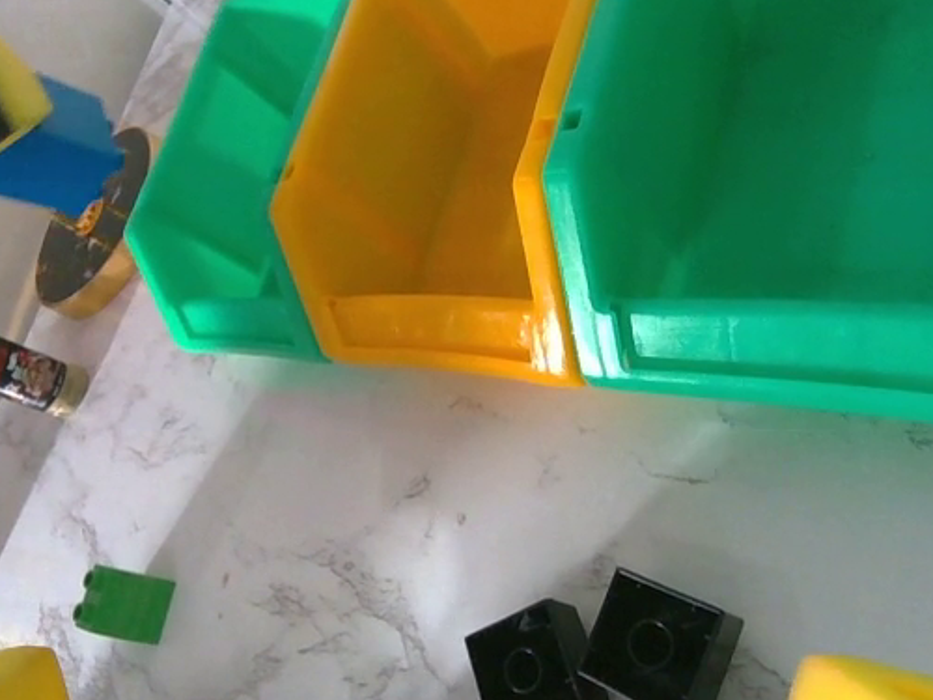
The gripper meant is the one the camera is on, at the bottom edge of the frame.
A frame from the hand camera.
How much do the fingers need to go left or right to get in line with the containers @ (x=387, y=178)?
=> 1.8 centimetres left.
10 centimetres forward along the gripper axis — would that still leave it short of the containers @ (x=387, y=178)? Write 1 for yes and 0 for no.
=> 1
